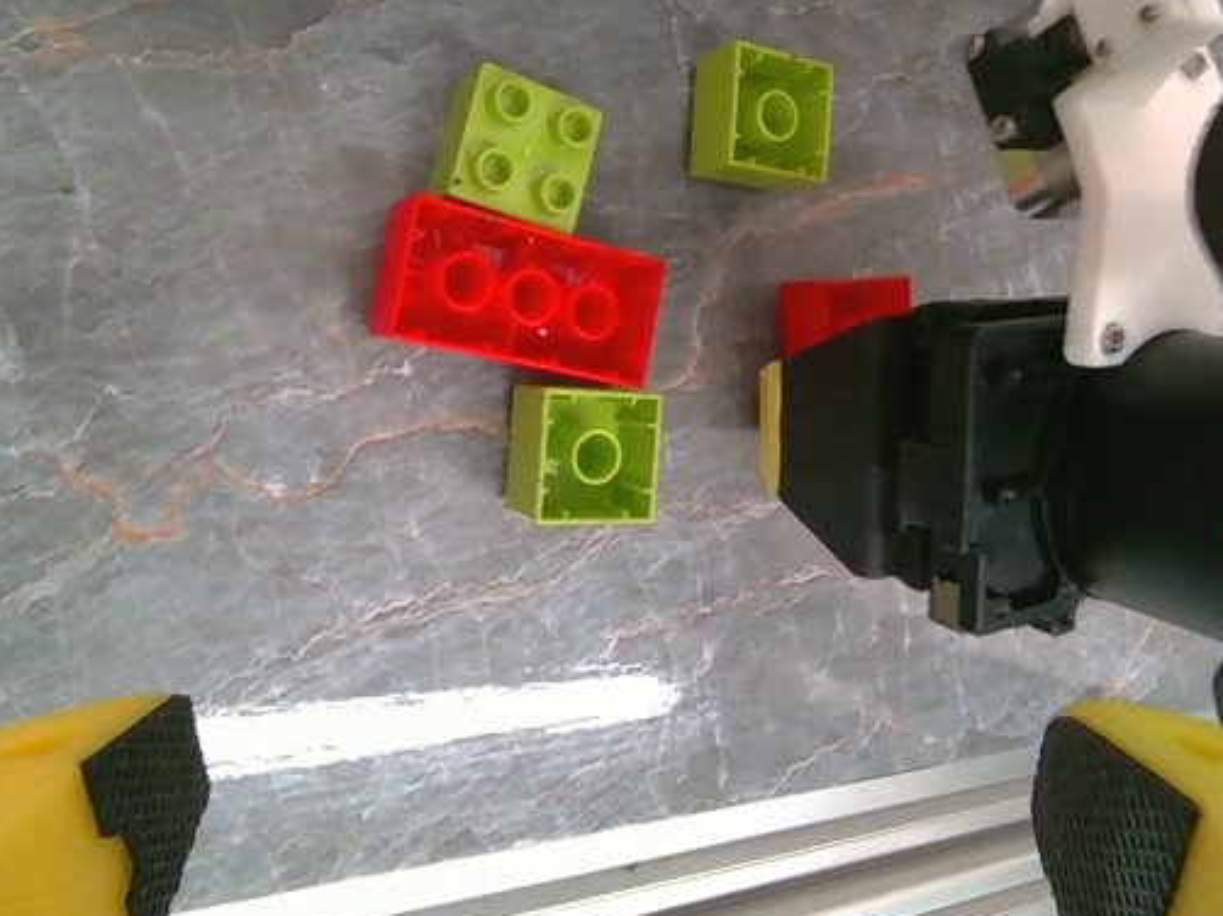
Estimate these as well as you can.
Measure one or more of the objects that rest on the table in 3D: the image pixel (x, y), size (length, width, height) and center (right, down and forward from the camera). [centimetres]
1. green toy block: [578, 456], [3.5, 3.2, 2.3], [-0.9, -0.1, 23.7] cm
2. green toy block: [761, 118], [3.5, 3.4, 2.3], [3.8, -8.8, 25.0] cm

